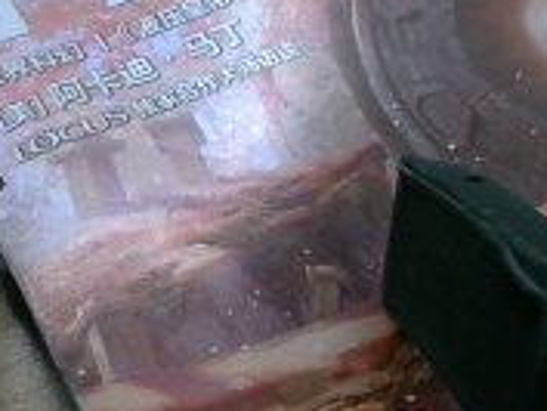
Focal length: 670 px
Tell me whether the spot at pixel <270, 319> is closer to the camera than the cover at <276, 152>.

yes

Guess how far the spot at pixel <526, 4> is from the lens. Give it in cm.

14.4 centimetres

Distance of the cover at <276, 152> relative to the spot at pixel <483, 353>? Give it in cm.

5.4 centimetres

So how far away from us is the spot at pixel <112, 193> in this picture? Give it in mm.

109 millimetres

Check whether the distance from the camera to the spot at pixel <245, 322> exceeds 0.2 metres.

no

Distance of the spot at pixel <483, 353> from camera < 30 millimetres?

no

